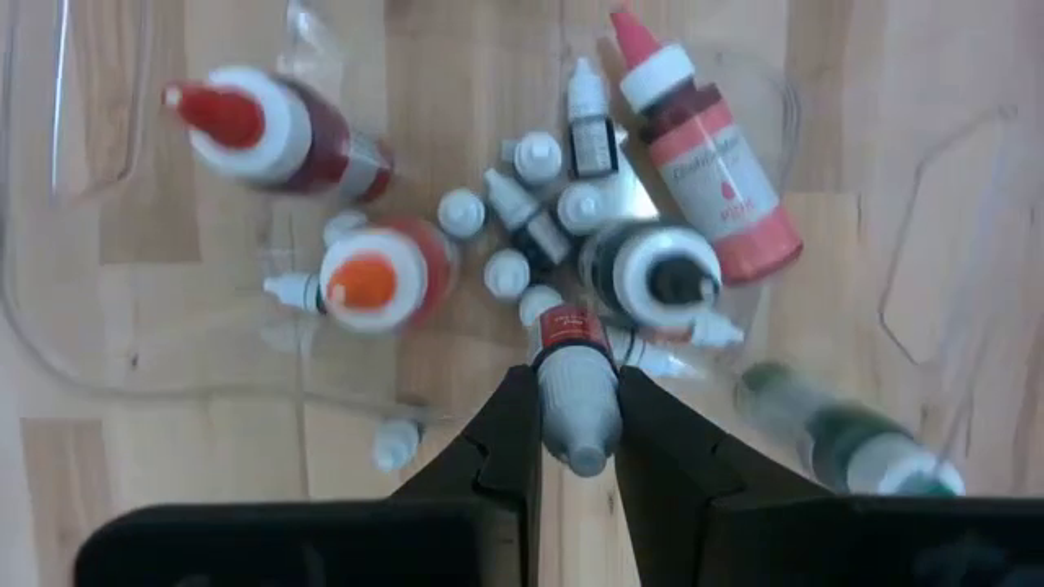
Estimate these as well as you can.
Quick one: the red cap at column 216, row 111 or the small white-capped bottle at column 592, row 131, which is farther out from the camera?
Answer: small white-capped bottle
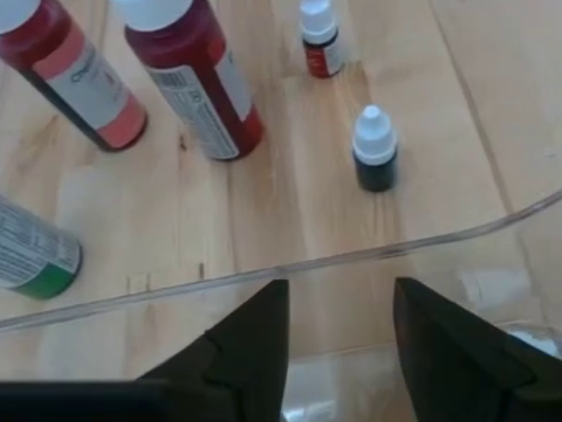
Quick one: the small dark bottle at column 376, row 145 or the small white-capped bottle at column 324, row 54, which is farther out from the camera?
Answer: small white-capped bottle
